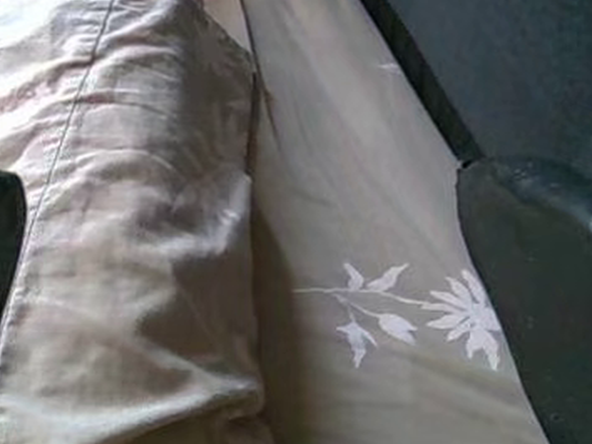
What's the camera's distance to the sheet at [382, 266]?
=> 17.8 inches.
Point [156, 216] vs point [229, 111]: is the first one farther from the camera?
=> No.
I want to know how far point [510, 0] is from the camera.
=> 15.6 inches.
